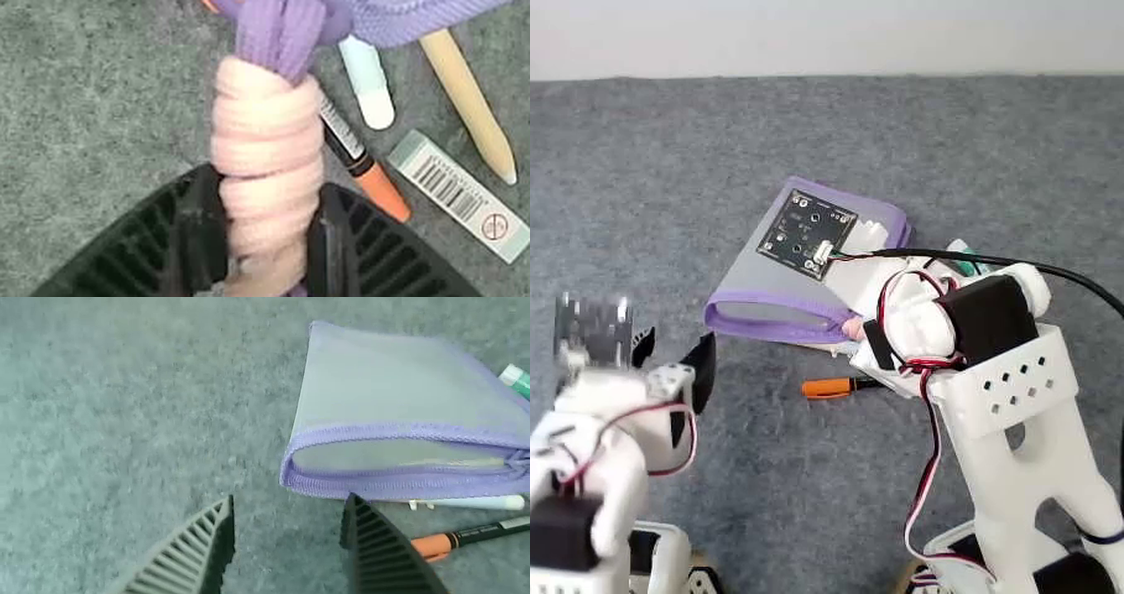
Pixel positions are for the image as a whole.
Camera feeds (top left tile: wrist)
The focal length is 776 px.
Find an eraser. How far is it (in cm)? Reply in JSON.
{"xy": [452, 193], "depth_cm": 27.9}
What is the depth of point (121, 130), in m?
0.266
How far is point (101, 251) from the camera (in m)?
0.107
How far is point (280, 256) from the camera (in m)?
0.125
